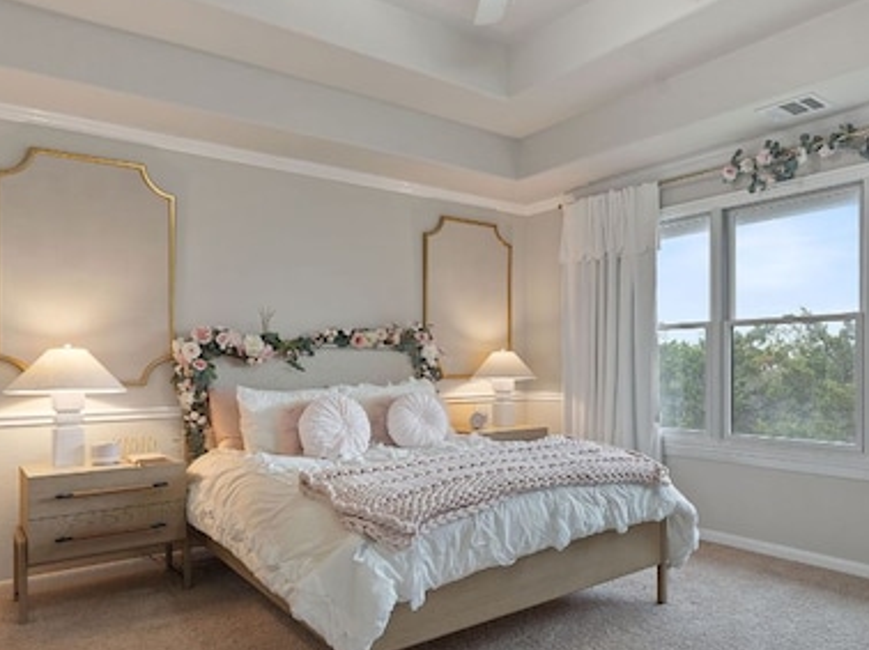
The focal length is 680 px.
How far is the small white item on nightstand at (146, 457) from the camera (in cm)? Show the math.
Edges: (128, 462), (172, 457)
True size ≈ 23.6 cm
Apparent size = sqrt((172 - 128)^2 + (462 - 457)^2) = 44 px
Depth = focal length * true size / apparent size = 680 * 23.6 / 44 = 364.7 cm
